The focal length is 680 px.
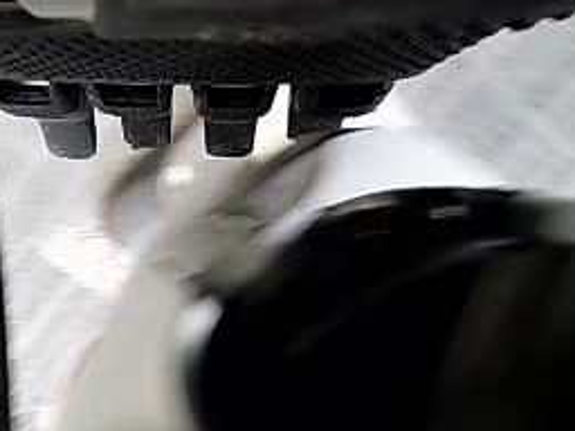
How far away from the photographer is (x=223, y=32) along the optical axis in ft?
0.224

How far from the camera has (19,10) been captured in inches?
2.47

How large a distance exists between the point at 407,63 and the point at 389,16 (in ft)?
0.079

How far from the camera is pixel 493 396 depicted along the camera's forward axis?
0.205 ft

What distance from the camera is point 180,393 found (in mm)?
73

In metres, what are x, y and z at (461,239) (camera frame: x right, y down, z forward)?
(0.022, 0.003, 0.091)

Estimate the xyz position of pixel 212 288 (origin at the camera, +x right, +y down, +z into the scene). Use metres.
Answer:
(-0.011, 0.011, 0.101)

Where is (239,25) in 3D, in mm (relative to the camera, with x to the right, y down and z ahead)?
(-5, -18, 66)

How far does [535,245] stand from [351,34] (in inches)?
1.18

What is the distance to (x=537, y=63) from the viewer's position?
0.644 m

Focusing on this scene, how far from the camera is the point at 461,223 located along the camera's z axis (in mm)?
103

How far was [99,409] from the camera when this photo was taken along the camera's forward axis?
7.5 cm

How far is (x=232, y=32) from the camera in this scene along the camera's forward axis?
0.224 ft

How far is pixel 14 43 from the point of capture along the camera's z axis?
0.237ft

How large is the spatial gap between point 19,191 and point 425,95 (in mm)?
358

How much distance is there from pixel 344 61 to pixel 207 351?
3.9cm
